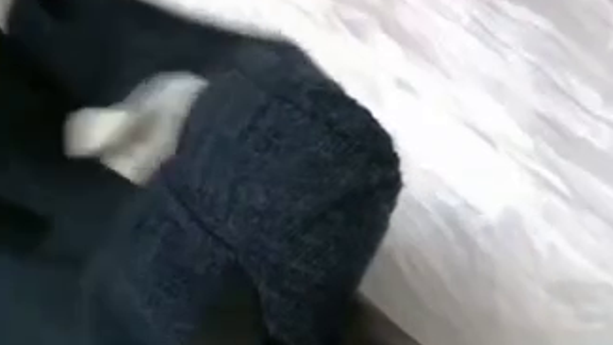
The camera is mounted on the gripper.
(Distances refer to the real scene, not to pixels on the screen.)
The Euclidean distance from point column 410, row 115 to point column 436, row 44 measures 2.5 cm.
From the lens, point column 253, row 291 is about 9.2 cm away.
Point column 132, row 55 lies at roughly 22.5 cm from the camera.
